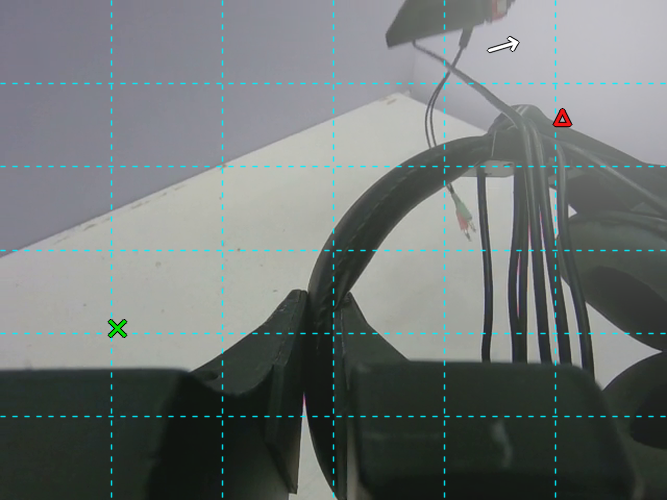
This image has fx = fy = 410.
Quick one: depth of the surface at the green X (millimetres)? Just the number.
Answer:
471
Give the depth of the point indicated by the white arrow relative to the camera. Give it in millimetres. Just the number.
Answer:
712
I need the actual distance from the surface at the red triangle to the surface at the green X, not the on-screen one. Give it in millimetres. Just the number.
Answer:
766
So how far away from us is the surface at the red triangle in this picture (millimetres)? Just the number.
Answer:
706
